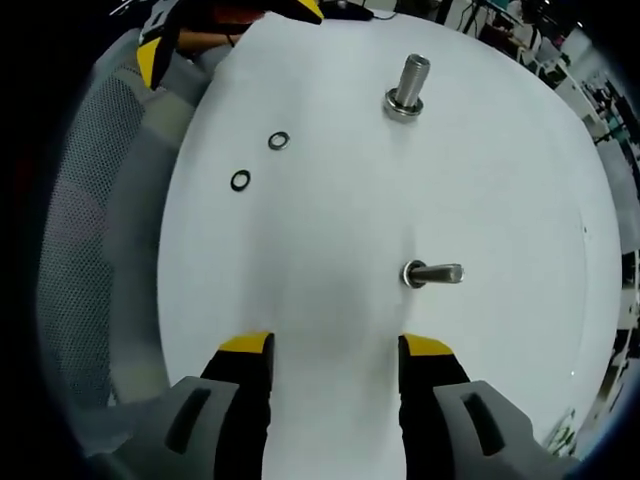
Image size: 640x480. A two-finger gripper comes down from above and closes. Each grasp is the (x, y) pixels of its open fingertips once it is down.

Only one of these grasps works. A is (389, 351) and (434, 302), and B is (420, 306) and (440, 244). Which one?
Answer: B

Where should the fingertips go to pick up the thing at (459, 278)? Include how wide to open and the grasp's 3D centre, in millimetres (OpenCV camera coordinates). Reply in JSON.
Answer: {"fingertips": [[410, 300], [447, 250]], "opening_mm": 38, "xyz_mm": [60, 17, 112]}

